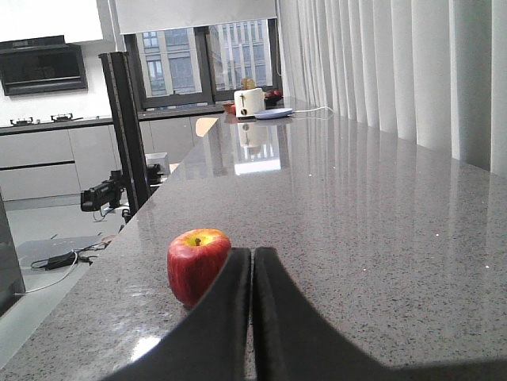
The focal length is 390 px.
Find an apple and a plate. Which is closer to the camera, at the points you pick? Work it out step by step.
Apple: pixel (196, 253), depth: about 35.6 cm
Plate: pixel (275, 113), depth: about 214.9 cm
Comparison: 35.6 < 214.9
Closer: apple
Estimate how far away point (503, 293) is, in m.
0.35
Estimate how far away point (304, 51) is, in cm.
283.4
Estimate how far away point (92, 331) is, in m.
0.36
